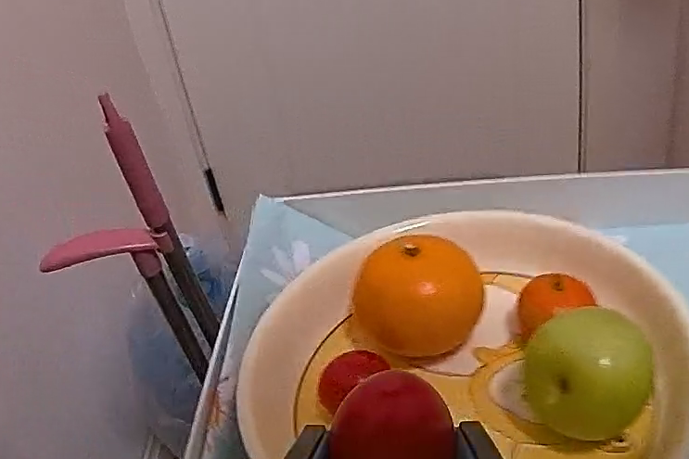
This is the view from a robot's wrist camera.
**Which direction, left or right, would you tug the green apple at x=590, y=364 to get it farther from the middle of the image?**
right

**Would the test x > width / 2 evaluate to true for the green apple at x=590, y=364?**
yes

